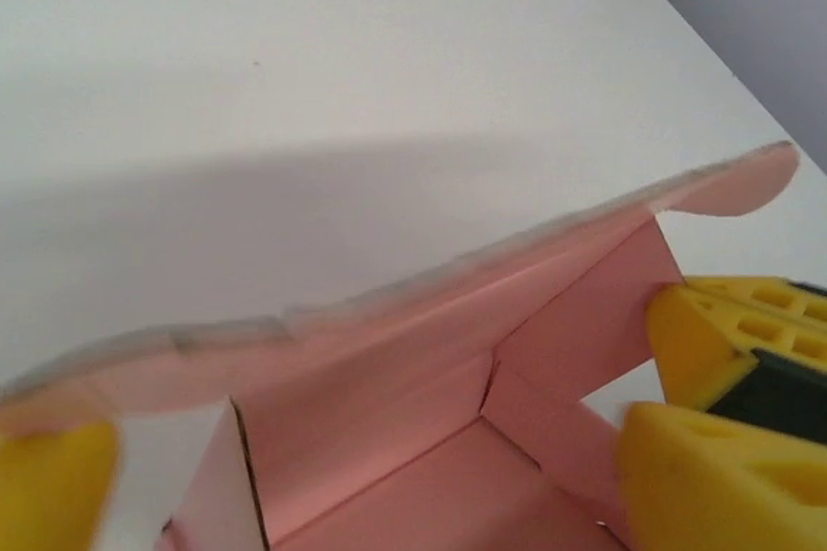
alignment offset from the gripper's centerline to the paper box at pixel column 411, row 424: 0.01 m to the right; 0.10 m down
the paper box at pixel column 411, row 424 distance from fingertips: 0.14 m
